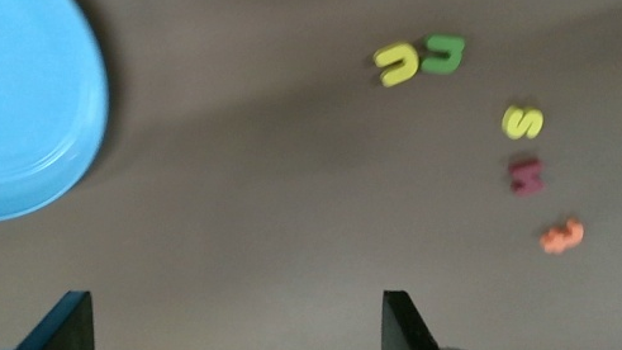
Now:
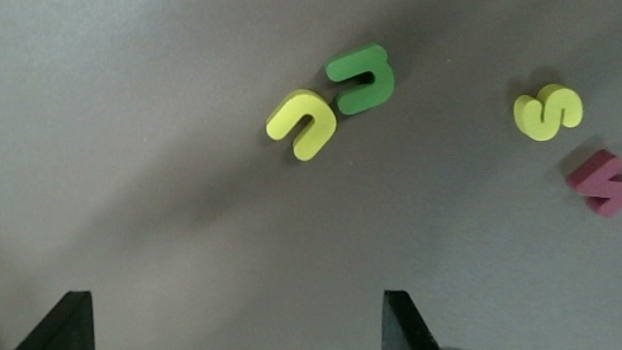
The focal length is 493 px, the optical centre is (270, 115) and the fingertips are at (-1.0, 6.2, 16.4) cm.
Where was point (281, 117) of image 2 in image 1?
[388, 53]
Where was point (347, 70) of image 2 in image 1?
[438, 45]
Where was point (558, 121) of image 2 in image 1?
[525, 130]
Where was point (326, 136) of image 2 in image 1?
[405, 77]
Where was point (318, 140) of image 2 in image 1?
[399, 77]
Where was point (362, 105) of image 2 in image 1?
[434, 70]
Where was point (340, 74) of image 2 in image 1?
[433, 45]
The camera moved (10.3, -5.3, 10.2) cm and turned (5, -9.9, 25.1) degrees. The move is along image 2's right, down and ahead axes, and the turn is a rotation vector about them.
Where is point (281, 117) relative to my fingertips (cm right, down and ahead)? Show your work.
In image 1: (388, 53)
Lens distortion: small
With the camera's turn undone = (388, 53) rotated by (-5, 9.9, -25.1) degrees = (448, 28)
Shift in x = 448 - 281 = 167 px
Pixels from centre = 448 - 270 = 178 px
Depth = (focal length * move right - pixels from centre * move ahead) / shift = (493 * 10.3 - 178 * 10.2) / 167 = (5077.9 - 1815.6) / 167 = 3262.3 / 167 = 19.5 cm
Right of the camera = (x - centre x) * depth / focal length = (281 - 270) * 19.5 / 493 = 0.4 cm
Down from the camera = (y - centre y) * depth / focal length = (117 - 115) * 19.5 / 493 = 0.1 cm
Offset = (right, down, depth) - fingertips = (0.4, 0.1, 19.5) - (-1.0, 6.2, 16.4) = (1.4, -6.1, 3.1) cm
Between the fingers? no
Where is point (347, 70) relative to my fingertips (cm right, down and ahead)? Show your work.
In image 1: (438, 45)
Lens distortion: small
With the camera's turn undone = (438, 45) rotated by (-5, 9.9, -25.1) degrees = (493, -3)
Shift in x = 493 - 347 = 146 px
Pixels from centre = 493 - 270 = 223 px
Depth = (focal length * move right - pixels from centre * move ahead) / shift = (493 * 10.3 - 223 * 10.2) / 146 = (5077.9 - 2274.6) / 146 = 2803.3 / 146 = 19.2 cm
Right of the camera = (x - centre x) * depth / focal length = (347 - 270) * 19.2 / 493 = 3.0 cm
Down from the camera = (y - centre y) * depth / focal length = (70 - 115) * 19.2 / 493 = -1.8 cm
Offset = (right, down, depth) - fingertips = (3.0, -1.8, 19.2) - (-1.0, 6.2, 16.4) = (4.0, -8.0, 2.8) cm
Between the fingers? no
